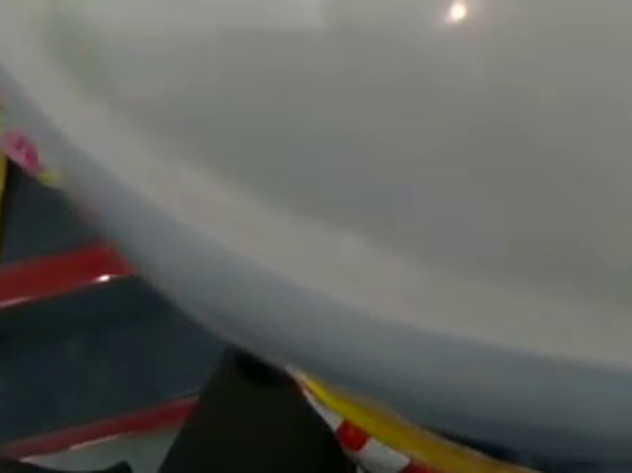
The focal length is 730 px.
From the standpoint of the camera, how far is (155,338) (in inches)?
42.63

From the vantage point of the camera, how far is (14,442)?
1089 millimetres

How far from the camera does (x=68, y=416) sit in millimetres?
1077

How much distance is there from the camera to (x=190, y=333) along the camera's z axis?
3.499 feet
